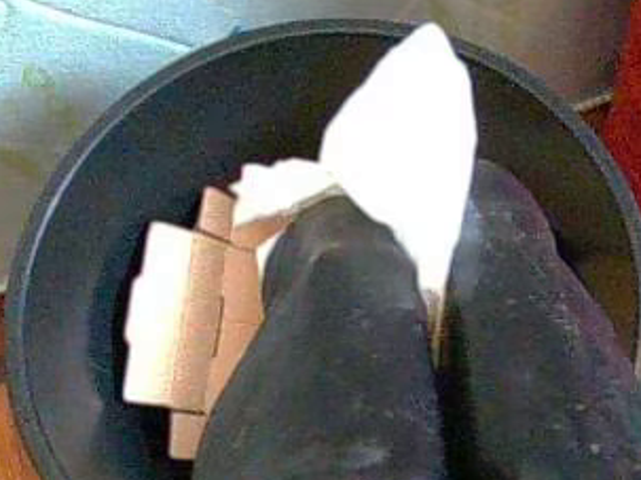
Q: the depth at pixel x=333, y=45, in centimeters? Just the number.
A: 45.7
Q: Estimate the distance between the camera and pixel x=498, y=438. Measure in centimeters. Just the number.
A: 5.6
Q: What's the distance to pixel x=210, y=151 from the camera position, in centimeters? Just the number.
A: 49.3
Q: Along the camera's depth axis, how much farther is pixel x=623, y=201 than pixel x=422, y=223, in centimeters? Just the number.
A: 31.6
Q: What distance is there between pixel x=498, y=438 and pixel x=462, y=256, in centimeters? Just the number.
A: 1.9
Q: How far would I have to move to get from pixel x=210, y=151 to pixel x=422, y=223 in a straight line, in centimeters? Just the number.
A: 42.9
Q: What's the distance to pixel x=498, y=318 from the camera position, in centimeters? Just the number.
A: 6.3
